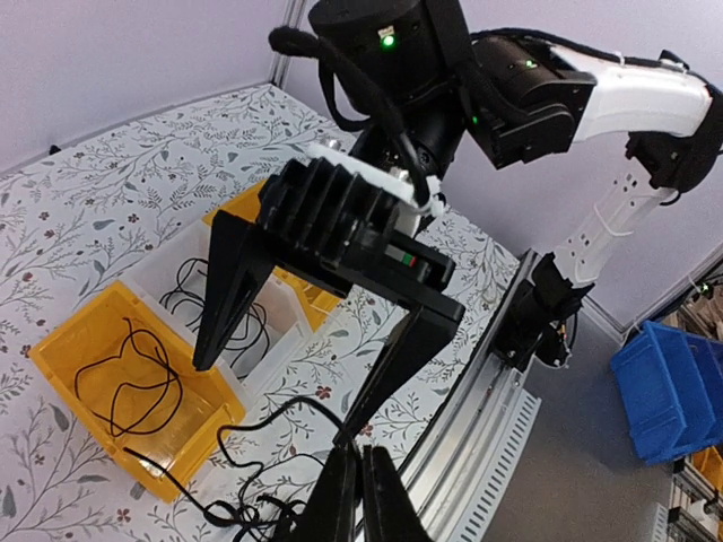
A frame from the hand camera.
pixel (557, 412)/pixel (208, 401) closer to camera: Pixel (208, 401).
d(pixel (427, 352), pixel (381, 440)): 28 cm.
pixel (557, 412) distance from pixel (258, 71): 94 cm.
